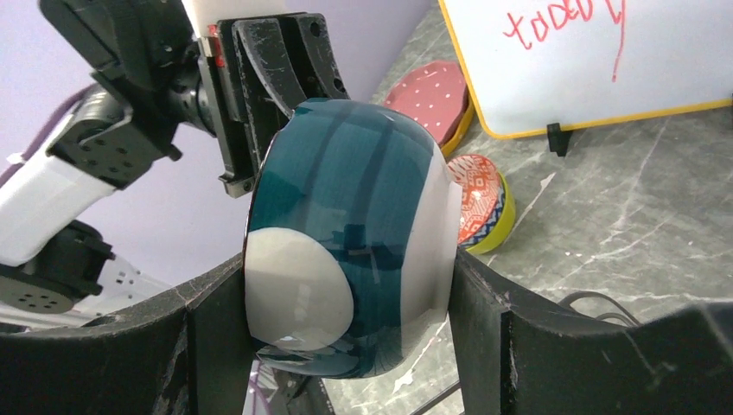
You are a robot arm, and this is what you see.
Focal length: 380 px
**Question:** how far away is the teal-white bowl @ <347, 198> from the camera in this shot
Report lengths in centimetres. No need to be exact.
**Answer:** ~11 cm.

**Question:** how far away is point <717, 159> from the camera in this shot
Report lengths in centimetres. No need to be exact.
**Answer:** ~32 cm.

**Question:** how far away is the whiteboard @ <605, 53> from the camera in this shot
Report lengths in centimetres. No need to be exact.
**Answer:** ~35 cm.

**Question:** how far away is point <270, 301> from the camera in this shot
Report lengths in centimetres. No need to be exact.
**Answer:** ~12 cm.

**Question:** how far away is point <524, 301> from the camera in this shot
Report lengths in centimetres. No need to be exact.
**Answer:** ~9 cm.

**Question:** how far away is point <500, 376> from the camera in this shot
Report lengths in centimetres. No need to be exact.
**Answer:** ~8 cm.

